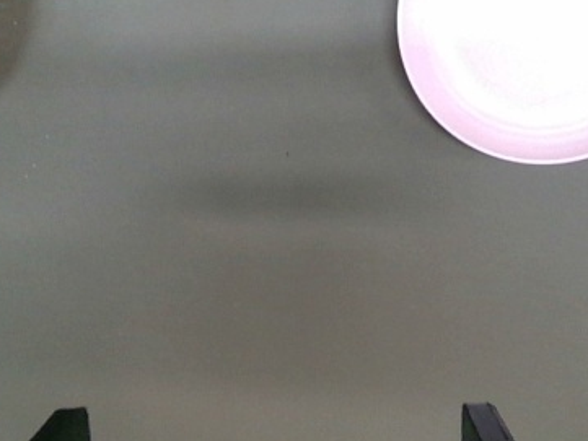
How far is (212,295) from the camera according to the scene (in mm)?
561

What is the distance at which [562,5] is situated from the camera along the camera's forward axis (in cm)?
40.3

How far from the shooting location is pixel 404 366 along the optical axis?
0.54 metres

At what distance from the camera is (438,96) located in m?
0.44

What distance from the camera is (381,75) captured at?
45.5cm

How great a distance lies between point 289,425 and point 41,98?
0.36 metres

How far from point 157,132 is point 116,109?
3.9cm

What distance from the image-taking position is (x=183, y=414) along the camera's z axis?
2.026ft

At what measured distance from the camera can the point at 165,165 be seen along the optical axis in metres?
0.53

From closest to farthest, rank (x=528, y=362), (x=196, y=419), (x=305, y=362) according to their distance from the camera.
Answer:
(x=528, y=362), (x=305, y=362), (x=196, y=419)

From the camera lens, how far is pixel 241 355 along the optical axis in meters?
0.58

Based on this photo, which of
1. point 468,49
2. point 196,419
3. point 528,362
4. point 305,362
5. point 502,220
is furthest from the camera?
point 196,419

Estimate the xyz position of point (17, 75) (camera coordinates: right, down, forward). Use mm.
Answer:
(-233, -122, 532)

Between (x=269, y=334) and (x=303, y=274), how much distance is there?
0.07 meters

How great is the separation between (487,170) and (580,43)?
10.8 centimetres

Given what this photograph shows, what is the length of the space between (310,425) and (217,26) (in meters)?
0.36

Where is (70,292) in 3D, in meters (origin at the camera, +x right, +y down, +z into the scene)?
(-0.208, 0.066, 0.600)

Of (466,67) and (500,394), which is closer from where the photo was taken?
(466,67)

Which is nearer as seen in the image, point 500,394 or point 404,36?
point 404,36

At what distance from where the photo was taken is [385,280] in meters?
0.51

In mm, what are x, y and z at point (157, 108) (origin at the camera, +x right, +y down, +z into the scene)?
(-110, -91, 510)

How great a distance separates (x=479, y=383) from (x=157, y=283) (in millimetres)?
291
